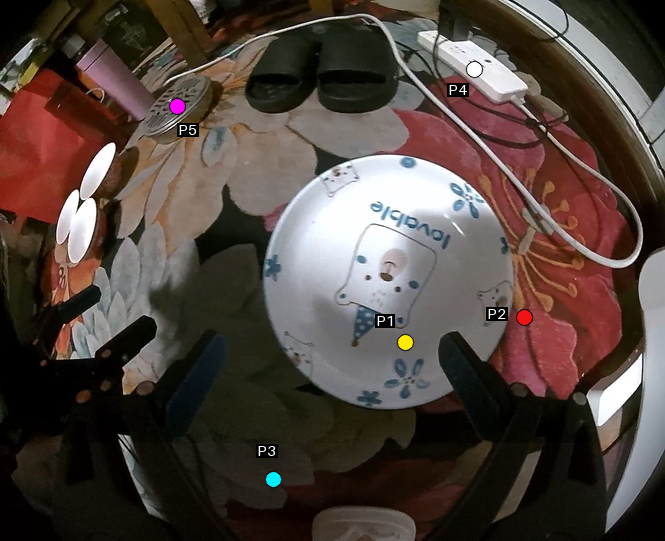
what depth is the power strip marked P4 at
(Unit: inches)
9.3 inches
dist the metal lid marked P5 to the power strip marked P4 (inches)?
17.5 inches
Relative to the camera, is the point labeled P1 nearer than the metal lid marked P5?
Yes
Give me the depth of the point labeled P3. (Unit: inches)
7.7 inches
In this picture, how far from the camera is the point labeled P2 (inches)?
7.6 inches
